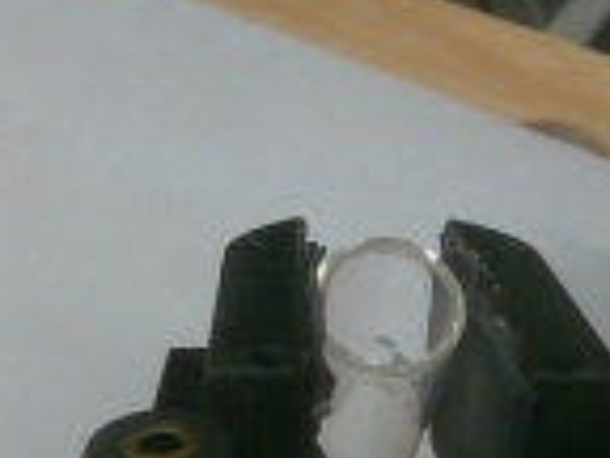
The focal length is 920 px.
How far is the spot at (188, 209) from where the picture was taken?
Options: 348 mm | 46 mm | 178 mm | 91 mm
348 mm

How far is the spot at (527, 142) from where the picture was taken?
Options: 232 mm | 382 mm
382 mm

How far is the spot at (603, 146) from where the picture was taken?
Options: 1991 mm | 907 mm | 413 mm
413 mm

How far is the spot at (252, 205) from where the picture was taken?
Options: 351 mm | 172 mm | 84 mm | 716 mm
351 mm

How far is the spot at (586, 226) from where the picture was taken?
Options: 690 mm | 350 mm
350 mm

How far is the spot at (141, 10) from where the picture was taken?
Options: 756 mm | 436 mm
436 mm

